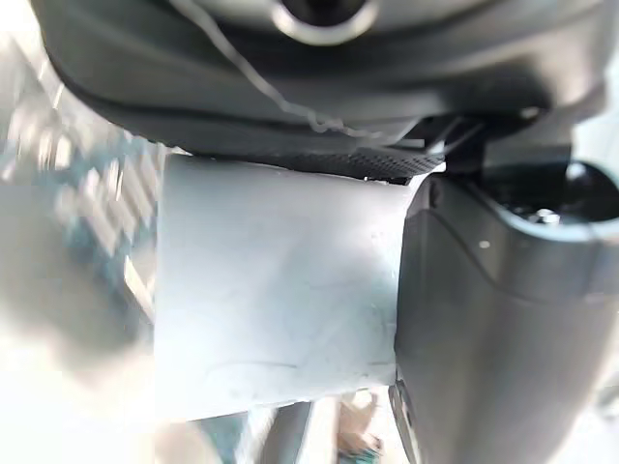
What's the distance from my viewpoint to the point at (x=143, y=155)?
A: 6 centimeters
B: 1 centimeter
C: 3 centimeters
D: 13 centimeters
D
What's the distance from my viewpoint to the point at (x=323, y=118)?
A: 5 centimeters
B: 8 centimeters
C: 3 centimeters
A
What's the distance from my viewpoint to the point at (x=535, y=353)?
A: 9 centimeters
B: 17 centimeters
C: 5 centimeters
C
What's the distance from my viewpoint to the point at (x=41, y=246)?
A: 4 centimeters
B: 8 centimeters
B
What's the distance from my viewpoint to the point at (x=30, y=260)?
A: 8 centimeters
B: 12 centimeters
A
